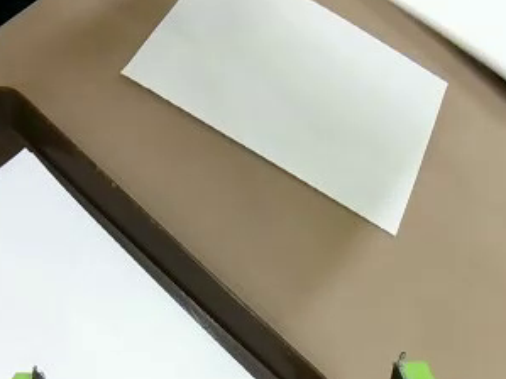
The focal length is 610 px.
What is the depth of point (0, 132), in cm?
49.5
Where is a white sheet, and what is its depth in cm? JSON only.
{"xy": [11, 285], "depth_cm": 45.3}
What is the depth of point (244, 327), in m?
0.479
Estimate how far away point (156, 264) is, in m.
0.489
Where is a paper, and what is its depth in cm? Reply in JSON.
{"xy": [247, 53], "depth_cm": 59.6}
